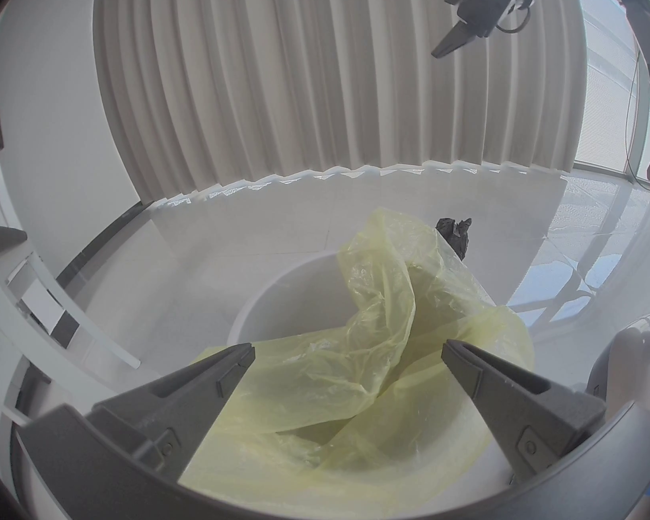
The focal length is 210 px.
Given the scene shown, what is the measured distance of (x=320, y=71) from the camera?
0.836m

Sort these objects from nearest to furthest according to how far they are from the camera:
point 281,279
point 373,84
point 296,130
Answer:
1. point 281,279
2. point 373,84
3. point 296,130

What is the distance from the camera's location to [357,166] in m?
1.138

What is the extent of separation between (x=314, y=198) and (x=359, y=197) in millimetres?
216

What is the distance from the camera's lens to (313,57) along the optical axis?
780mm

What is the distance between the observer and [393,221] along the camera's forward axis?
199 mm

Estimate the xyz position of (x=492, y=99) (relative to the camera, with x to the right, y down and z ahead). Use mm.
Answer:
(919, -883, 713)

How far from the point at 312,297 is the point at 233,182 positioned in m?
1.360

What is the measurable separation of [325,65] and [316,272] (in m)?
1.156

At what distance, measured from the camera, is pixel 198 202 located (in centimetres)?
130.0

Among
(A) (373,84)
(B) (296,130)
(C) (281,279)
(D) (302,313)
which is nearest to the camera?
(C) (281,279)

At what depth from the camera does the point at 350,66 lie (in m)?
0.782

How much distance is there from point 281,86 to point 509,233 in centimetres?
130.7

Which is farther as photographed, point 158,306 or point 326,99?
point 326,99

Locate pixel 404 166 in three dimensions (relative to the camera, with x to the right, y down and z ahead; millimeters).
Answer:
(476, -560, 1106)

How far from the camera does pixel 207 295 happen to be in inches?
23.52

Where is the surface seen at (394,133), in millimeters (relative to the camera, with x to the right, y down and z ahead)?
(382, -714, 993)

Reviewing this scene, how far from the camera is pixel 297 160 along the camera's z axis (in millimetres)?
1203

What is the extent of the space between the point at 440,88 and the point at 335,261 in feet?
3.864

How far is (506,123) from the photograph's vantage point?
0.753 m

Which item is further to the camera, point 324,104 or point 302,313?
point 324,104

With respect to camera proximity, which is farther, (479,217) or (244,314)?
(479,217)

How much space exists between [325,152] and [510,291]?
1.126 metres
